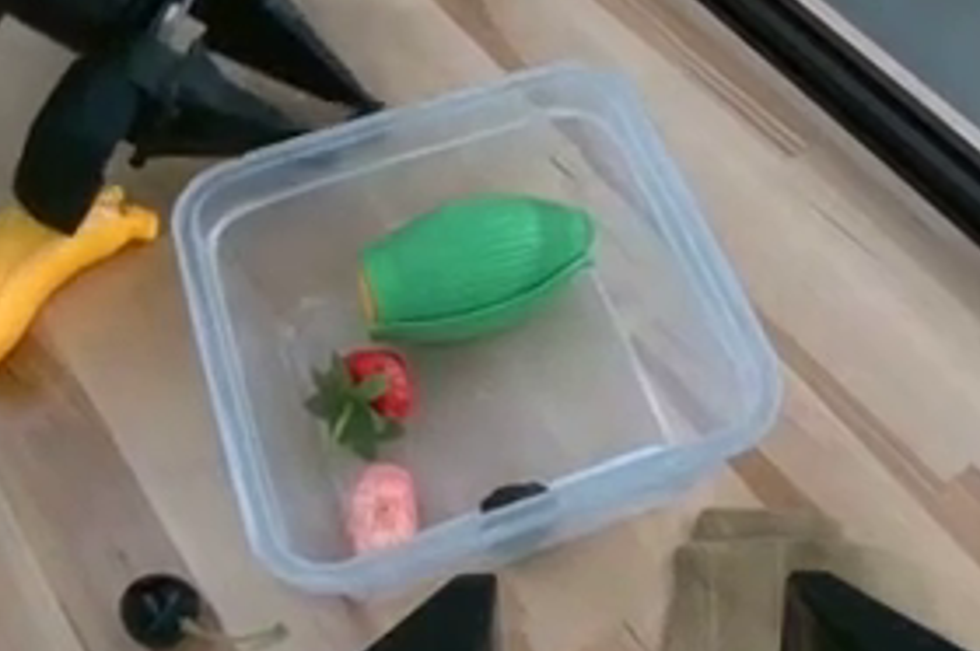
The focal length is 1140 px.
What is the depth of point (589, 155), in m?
0.480
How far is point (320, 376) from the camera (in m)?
0.432
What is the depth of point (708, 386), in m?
0.425
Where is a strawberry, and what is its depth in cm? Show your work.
Pixel: (365, 390)
Edges: (333, 359), (398, 437)
Size in pixels = √((398 - 333)² + (437 - 359)²) = 102 px
Real size ≈ 3.7 cm
Depth = focal length × real size / size in pixels = 1140 × 3.7 / 102 = 41.4 cm
